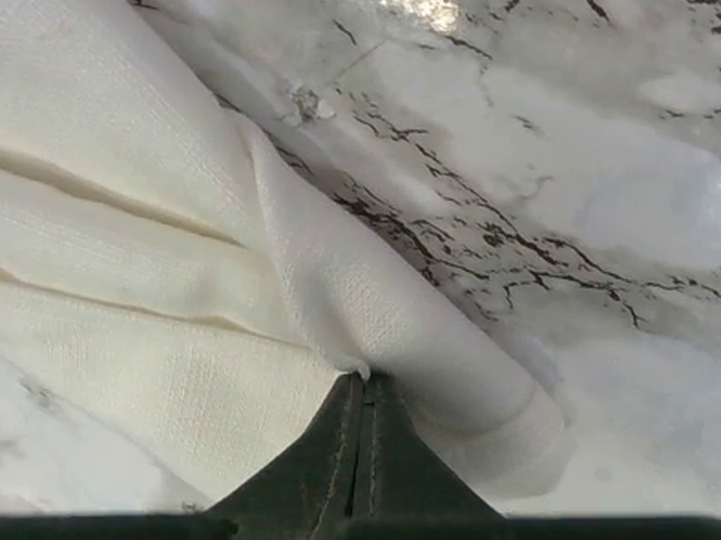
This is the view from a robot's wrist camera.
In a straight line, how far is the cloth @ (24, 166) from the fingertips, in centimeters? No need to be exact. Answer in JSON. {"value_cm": 8}
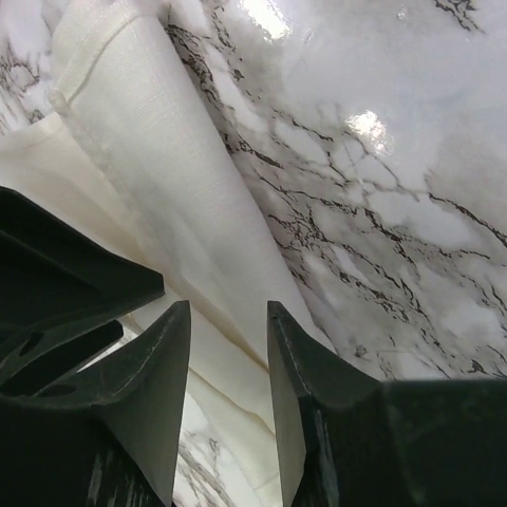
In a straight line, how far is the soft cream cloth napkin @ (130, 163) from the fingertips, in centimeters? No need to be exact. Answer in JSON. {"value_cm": 8}
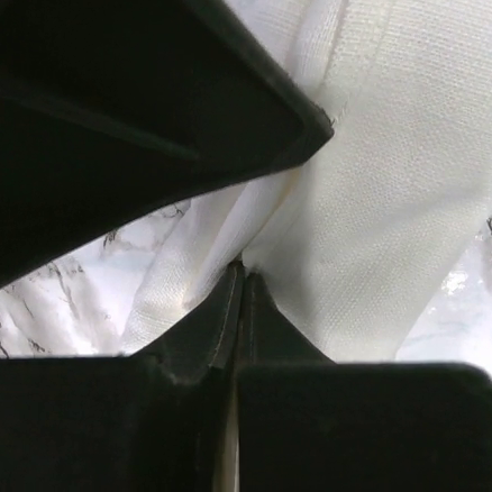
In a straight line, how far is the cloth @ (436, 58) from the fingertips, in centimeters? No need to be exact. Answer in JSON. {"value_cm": 9}
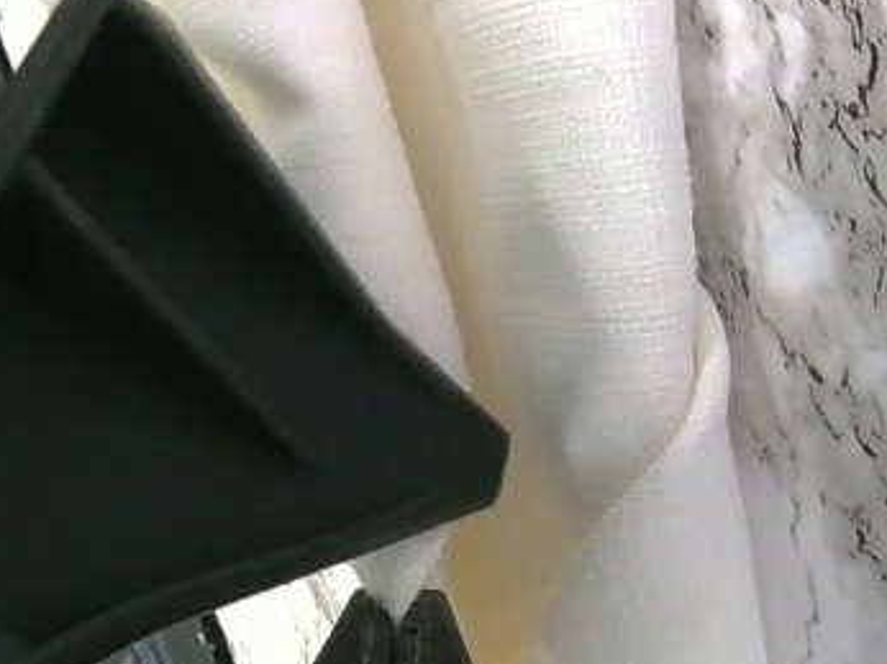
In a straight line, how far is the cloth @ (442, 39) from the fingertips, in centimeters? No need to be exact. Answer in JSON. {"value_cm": 8}
